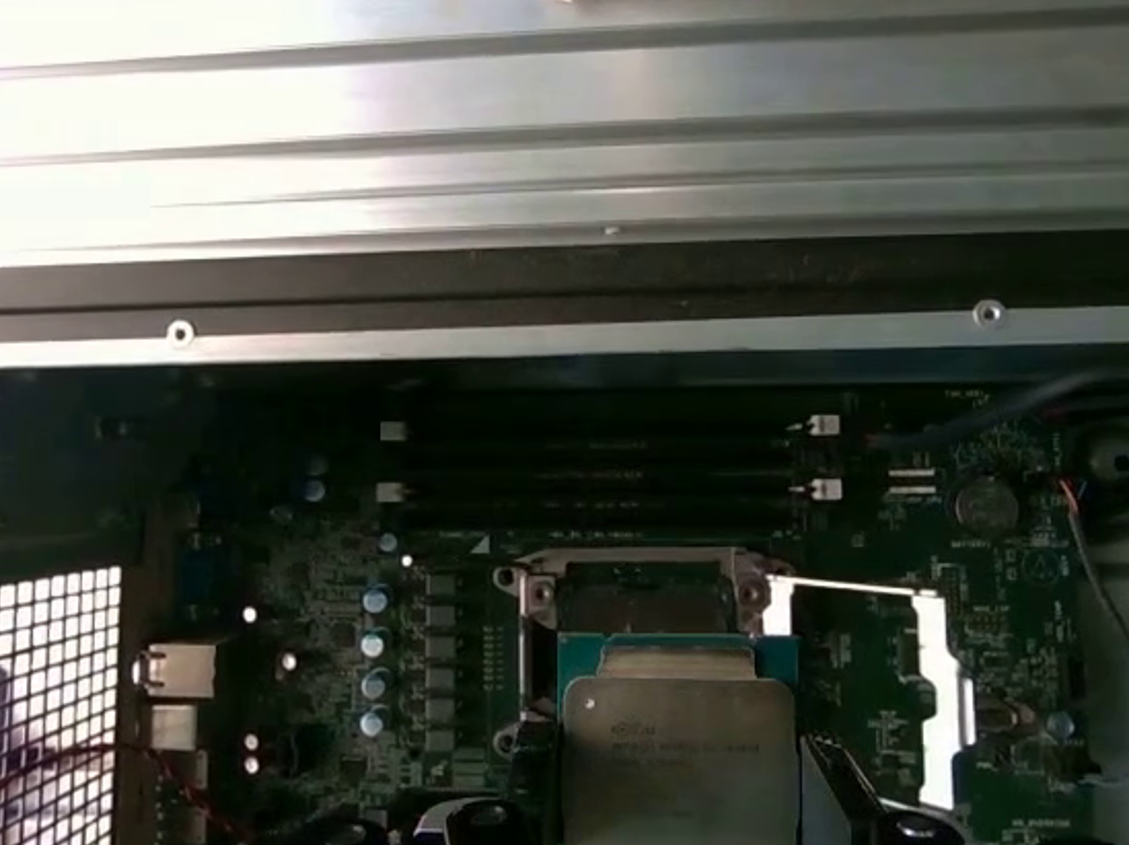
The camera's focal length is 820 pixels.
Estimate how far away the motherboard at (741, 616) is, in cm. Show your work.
Actual span: about 30.4 cm
Endpoints: (178, 603), (1074, 624)
Span in the image = sqrt((1074 - 178)^2 + (624 - 603)^2) = 896 px
Distance from the camera = focal length * actual span / span in the image = 820 * 30.4 / 896 = 27.8 cm
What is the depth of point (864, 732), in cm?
27.3
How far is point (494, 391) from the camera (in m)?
0.285
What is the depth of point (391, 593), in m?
0.280
